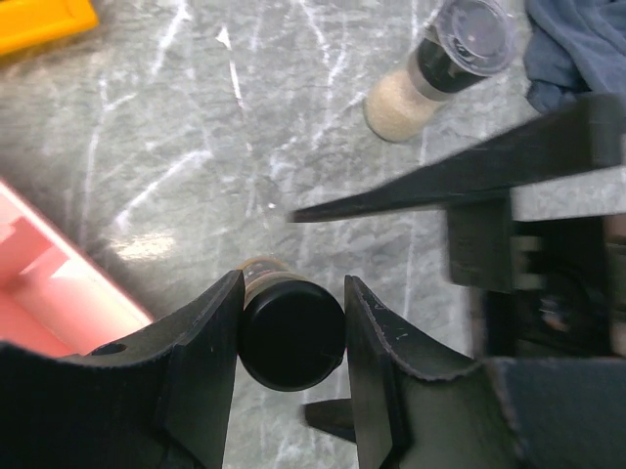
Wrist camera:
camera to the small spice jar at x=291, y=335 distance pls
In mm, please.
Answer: 129 mm
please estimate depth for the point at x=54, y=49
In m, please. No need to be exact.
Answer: 0.31 m
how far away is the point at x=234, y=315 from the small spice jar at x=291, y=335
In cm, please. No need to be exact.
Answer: 2 cm
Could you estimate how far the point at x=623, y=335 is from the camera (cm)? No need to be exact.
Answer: 12 cm
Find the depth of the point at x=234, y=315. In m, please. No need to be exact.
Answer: 0.12 m
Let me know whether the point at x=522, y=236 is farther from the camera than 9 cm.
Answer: Yep
